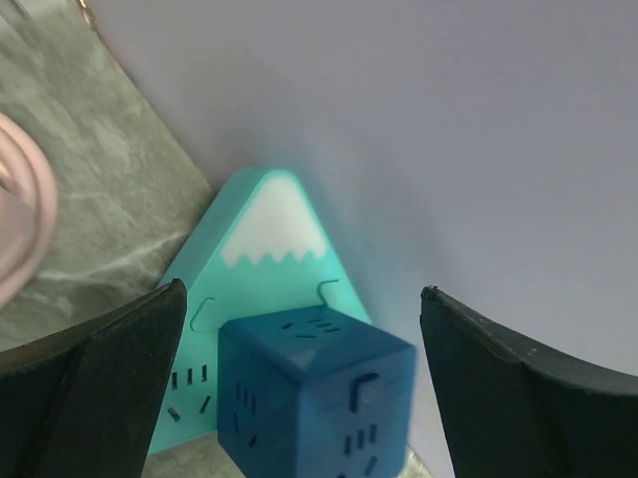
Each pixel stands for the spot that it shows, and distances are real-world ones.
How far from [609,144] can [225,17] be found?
5.27 inches

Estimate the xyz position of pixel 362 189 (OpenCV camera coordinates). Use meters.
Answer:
(0.018, -0.020, 0.167)

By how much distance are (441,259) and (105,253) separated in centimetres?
14.6

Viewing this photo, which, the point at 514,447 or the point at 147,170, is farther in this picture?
the point at 147,170

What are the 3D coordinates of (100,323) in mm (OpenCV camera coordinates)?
(-55, 21, 102)

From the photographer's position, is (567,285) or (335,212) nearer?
(567,285)

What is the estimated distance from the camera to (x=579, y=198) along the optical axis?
0.116 metres

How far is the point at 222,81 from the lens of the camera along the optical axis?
176 millimetres

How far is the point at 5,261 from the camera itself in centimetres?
14.3

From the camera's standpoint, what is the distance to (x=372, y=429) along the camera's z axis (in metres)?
0.149

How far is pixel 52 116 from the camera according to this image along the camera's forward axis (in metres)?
0.174

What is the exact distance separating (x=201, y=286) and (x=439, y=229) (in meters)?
0.096

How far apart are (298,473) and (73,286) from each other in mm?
121

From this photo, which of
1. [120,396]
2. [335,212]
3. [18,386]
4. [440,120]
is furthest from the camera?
[335,212]

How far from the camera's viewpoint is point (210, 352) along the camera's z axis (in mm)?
168

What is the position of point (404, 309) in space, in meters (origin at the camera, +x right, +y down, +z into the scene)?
(0.042, 0.035, 0.202)

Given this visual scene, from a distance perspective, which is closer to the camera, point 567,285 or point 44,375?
point 44,375

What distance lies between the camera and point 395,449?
0.525 ft

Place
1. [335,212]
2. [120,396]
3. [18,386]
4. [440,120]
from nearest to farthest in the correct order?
[18,386], [120,396], [440,120], [335,212]

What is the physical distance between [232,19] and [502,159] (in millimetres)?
109

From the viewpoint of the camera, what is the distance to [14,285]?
14.9 cm

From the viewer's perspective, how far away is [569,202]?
0.118 metres
